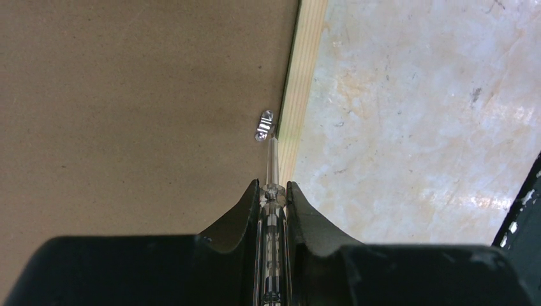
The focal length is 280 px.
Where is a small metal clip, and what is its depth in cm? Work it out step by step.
Pixel: (265, 127)
Endpoints: (260, 141), (271, 111)
Apparent span = sqrt((271 - 260)^2 + (141 - 111)^2) = 32 px
Actual span ≈ 2.3 cm
Distance from the camera = focal length * actual span / apparent span = 280 * 2.3 / 32 = 20.1 cm
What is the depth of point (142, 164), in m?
0.195
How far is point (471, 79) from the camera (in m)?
0.204
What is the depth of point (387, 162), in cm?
22.3
